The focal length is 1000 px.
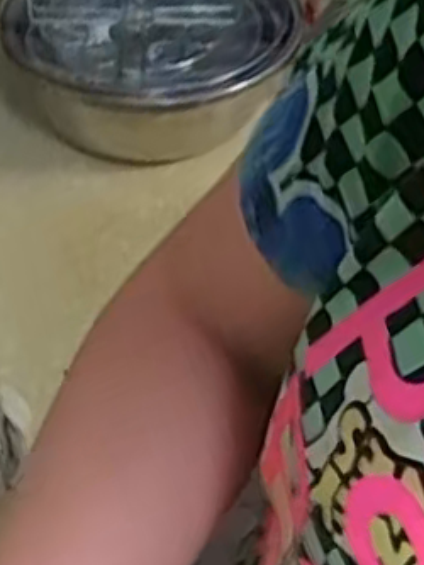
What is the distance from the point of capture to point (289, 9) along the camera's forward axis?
0.96m

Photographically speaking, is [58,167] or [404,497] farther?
[58,167]

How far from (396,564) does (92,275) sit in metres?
0.61

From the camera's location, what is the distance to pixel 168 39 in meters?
0.97

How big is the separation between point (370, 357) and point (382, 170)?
0.07 meters

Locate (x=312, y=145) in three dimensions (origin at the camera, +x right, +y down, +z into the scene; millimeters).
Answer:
(36, -49, 367)

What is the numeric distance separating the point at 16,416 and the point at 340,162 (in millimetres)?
441

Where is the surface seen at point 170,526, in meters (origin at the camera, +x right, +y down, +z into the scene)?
(-0.017, 0.101, 0.406)

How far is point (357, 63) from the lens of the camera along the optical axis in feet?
1.12

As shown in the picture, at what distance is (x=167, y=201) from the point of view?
92.0cm

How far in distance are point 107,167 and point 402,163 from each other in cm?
66.7

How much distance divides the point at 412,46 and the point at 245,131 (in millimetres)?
671

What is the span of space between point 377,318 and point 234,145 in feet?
2.26

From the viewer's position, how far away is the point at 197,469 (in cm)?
41.3

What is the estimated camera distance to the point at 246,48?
0.95 metres

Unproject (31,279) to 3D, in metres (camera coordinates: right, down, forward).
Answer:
(-0.158, -0.003, 0.862)

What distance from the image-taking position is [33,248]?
88.9 centimetres

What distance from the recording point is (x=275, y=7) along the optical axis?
3.147 feet

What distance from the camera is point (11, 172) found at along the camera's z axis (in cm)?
96.3
